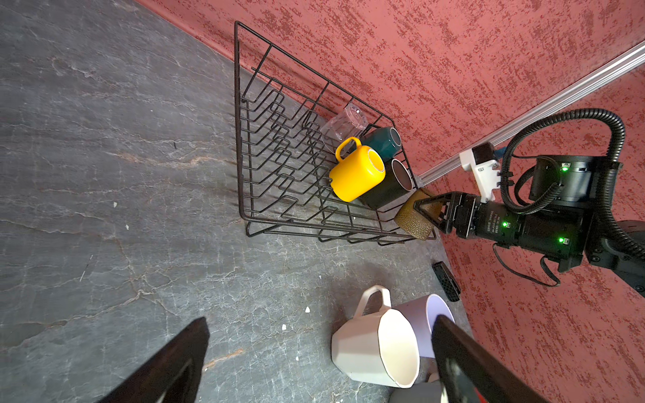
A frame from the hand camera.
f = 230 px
- Comparing the white mug at (375, 350) with the lavender tumbler, which one lies farther from the fingertips of the gripper?
- The lavender tumbler.
- Is the gripper to the right or left of the yellow mug at (357, 174) in the image?
- Left.
- Which horizontal side of the robot's hand does the black mug at (395, 186) occupy in the photo?
- Right.
- For the white mug at (375, 350) to reach the yellow mug at (357, 174), which depth direction relative to the camera is needed: farther or closer?
- Farther.
- What is the depth of the white mug at (375, 350) relative to the black mug at (395, 186), as seen from the camera: closer or farther?
- Closer.
- To reach the black mug at (395, 186), which vertical direction in the picture must the lavender tumbler travel?
- Up.
